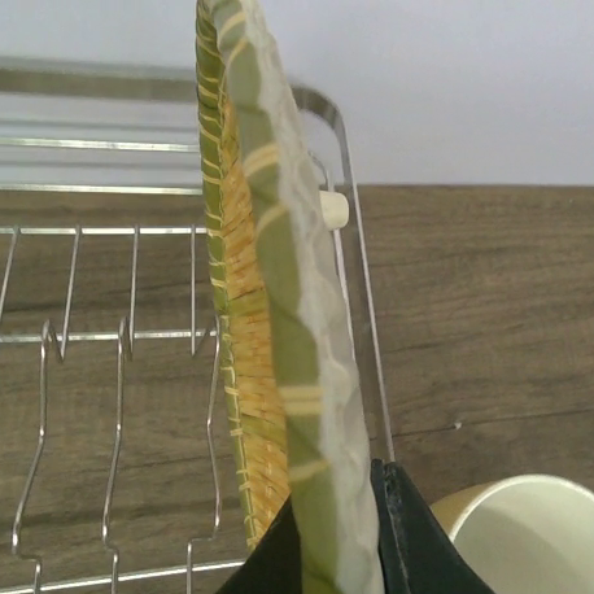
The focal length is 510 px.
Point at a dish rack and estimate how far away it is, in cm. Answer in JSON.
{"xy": [51, 340], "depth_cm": 26.6}
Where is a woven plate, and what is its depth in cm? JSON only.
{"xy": [289, 372], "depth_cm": 6.4}
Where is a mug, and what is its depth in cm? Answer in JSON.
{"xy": [558, 554], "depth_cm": 21.1}
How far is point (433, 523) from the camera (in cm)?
6.8
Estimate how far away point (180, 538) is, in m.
0.242
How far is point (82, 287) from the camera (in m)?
0.281
